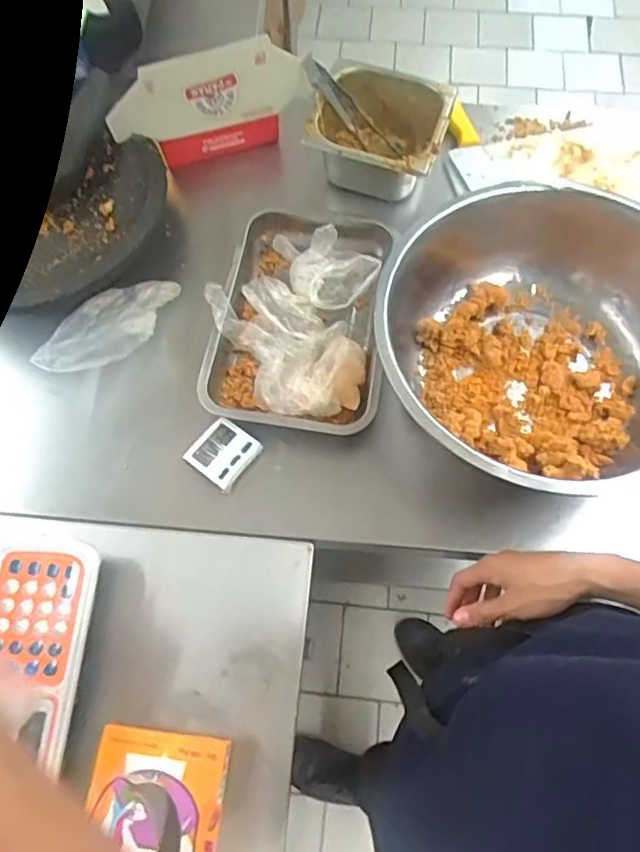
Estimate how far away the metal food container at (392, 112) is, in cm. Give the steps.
Opposite edges: (311, 114), (439, 152)
Physical size ≈ 18.5 cm
Size in the image = √((439 − 311)² + (152 − 114)²) = 134 px
Focal length ≈ 590 px
Distance = focal length × physical size ÷ size in the image = 590 × 18.5 ÷ 134 = 81.5 cm
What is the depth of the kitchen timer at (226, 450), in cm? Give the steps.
Opposite edges: (243, 430), (205, 477)
Physical size ≈ 7.2 cm
Size in the image = √((243 − 205)² + (477 − 430)²) = 60 px
Distance = focal length × physical size ÷ size in the image = 590 × 7.2 ÷ 60 = 70.8 cm
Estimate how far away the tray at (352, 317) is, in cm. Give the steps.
Opposite edges: (314, 220), (283, 427)
Physical size ≈ 26.5 cm
Size in the image = √((314 − 283)² + (427 − 220)²) = 209 px
Distance = focal length × physical size ÷ size in the image = 590 × 26.5 ÷ 209 = 74.8 cm
